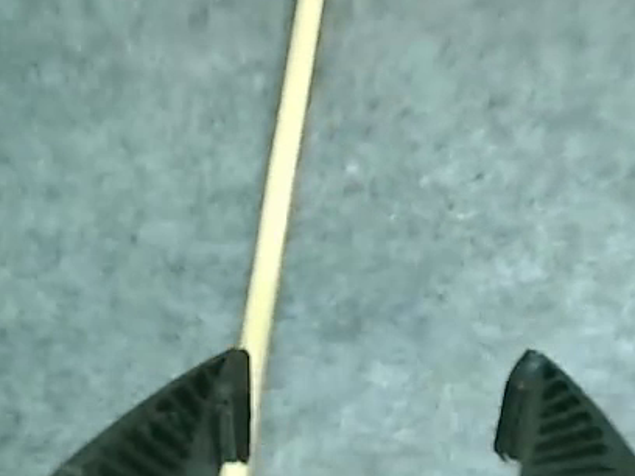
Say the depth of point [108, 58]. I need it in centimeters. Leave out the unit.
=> 16.5
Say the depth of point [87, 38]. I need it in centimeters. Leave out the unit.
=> 16.6
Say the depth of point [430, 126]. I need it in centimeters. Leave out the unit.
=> 15.8
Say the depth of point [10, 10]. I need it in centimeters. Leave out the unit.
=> 16.8
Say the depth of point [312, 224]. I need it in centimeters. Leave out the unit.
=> 15.6
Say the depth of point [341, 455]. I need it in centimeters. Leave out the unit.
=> 14.8
